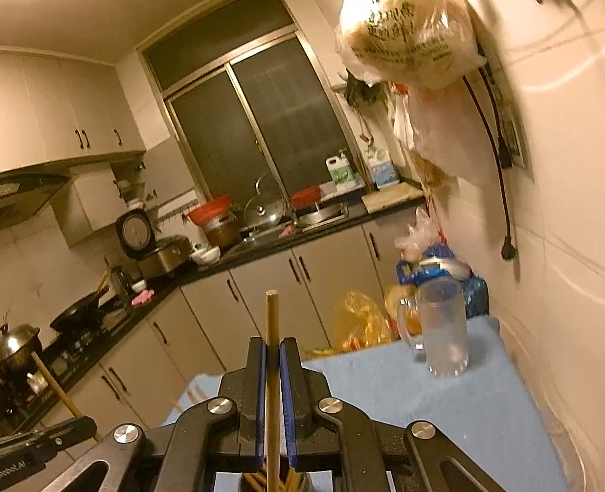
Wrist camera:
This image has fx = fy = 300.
What is the distance between the camera and point x=112, y=44?
About 1.50m.

Could you check which is nearer to the camera, point x=490, y=381 or point x=216, y=279?
Point x=490, y=381.

Looking at this photo, what's the depth of point x=143, y=326?
About 1.27m.

Determine the distance from point x=206, y=93 to point x=216, y=279.
About 1.34m.

